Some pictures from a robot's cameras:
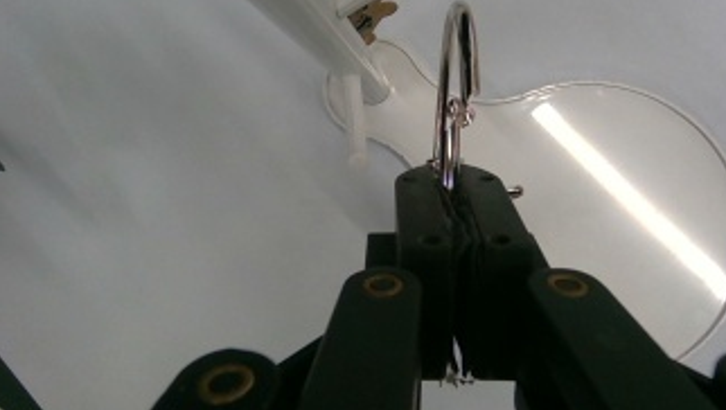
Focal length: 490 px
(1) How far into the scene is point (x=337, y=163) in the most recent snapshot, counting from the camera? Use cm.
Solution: The camera is 29.9 cm from point (x=337, y=163) in the most recent snapshot.
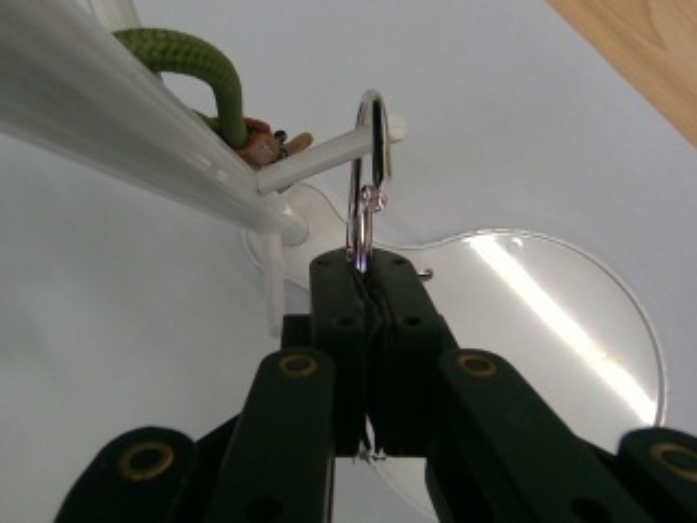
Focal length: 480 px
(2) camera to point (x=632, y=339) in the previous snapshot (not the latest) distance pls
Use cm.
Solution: Point (x=632, y=339) in the previous snapshot (not the latest) sits about 6.1 cm away.
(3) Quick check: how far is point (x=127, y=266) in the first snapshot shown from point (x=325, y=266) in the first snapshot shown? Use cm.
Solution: Best guess: 13.2 cm.
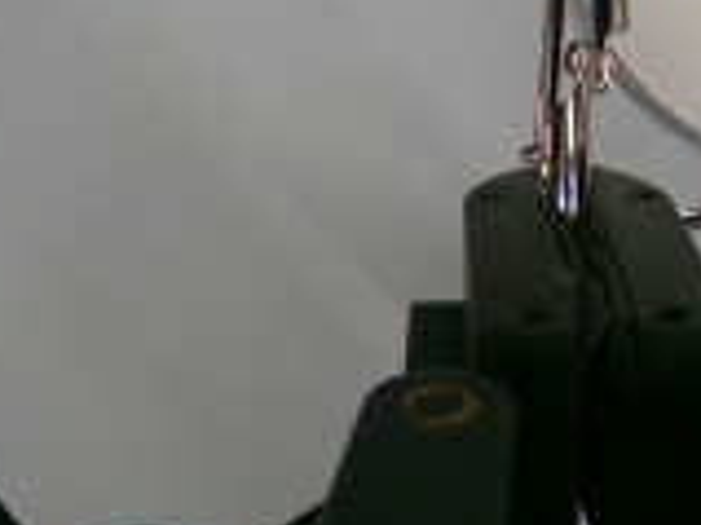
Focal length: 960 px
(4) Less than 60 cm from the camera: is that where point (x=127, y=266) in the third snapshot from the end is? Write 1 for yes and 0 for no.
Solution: 1
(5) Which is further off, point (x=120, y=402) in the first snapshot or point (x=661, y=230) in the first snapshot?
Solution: It's point (x=120, y=402) in the first snapshot.
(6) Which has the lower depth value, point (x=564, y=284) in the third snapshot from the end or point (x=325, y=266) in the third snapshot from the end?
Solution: Point (x=564, y=284) in the third snapshot from the end.
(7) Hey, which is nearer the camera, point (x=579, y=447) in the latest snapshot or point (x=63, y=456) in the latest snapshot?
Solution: Pretty sure it's point (x=579, y=447) in the latest snapshot.
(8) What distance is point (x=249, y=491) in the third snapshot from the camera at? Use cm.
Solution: Its depth is about 32.9 cm.
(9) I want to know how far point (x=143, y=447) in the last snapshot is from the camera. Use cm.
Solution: Point (x=143, y=447) in the last snapshot sits about 33.8 cm away.
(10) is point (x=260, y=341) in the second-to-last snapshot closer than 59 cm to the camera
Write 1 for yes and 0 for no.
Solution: 1
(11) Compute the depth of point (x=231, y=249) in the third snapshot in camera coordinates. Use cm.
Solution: It's about 32.4 cm away.
